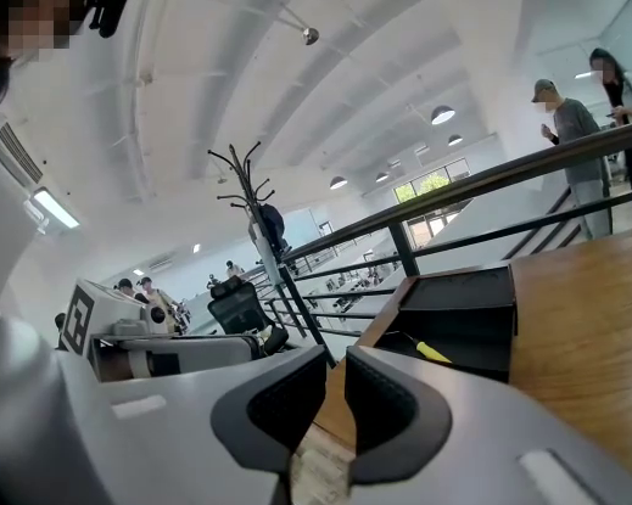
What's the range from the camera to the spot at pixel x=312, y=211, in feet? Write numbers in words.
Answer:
Eighteen feet.
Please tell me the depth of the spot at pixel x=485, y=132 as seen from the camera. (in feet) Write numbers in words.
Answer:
Eleven feet.
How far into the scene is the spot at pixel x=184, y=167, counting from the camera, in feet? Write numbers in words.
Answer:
Eleven feet.
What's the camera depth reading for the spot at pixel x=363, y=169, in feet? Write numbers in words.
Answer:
Twenty feet.
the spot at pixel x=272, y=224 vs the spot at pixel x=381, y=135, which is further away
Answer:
The spot at pixel x=381, y=135.
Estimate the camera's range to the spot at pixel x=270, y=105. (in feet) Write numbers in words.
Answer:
Ten feet.
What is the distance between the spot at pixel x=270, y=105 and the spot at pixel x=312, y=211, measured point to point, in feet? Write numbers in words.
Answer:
Ten feet.
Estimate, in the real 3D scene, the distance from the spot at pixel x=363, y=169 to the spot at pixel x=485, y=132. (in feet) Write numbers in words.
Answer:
Fourteen feet.
